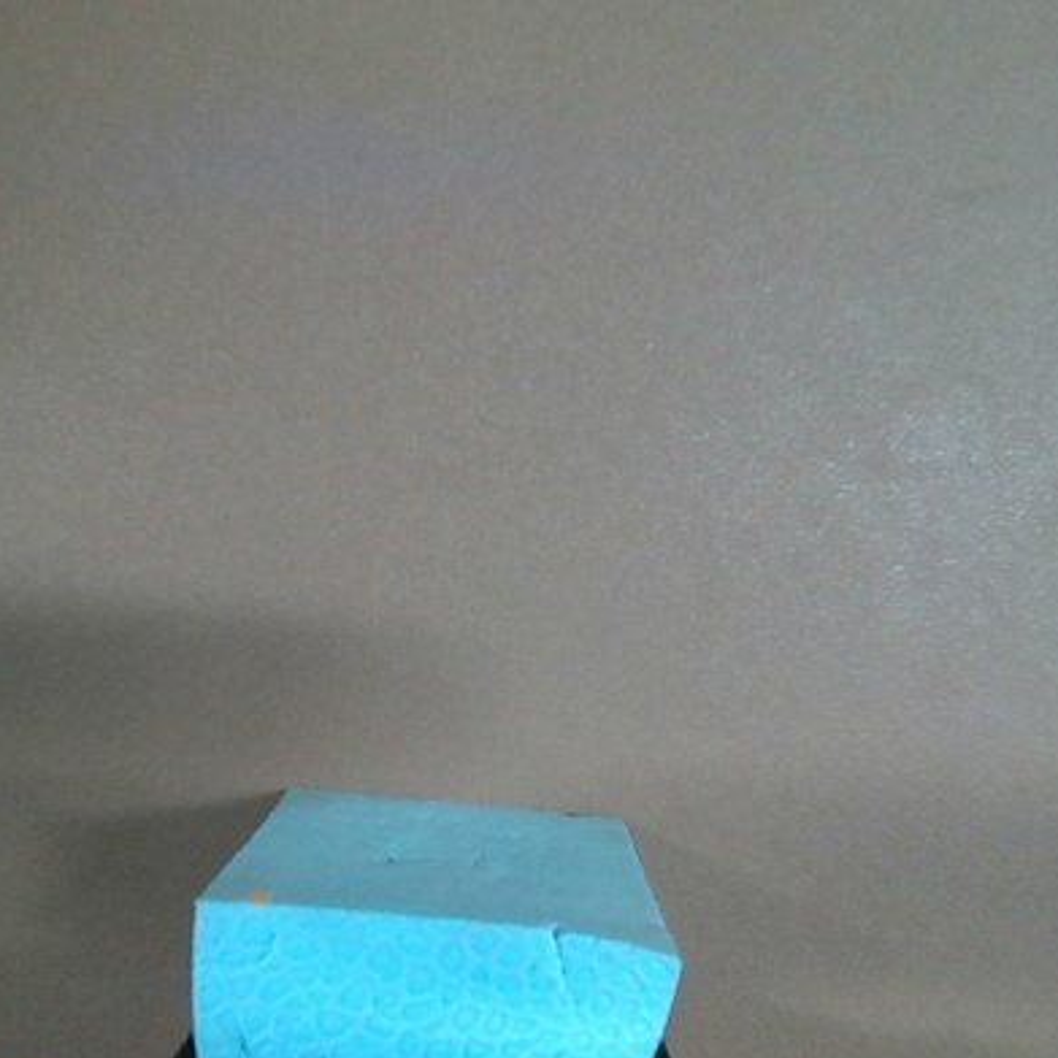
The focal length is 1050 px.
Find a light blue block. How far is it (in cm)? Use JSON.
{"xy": [434, 986], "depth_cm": 12.3}
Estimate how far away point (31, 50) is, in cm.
17.4
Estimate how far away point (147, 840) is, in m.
0.182
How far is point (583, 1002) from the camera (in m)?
0.123
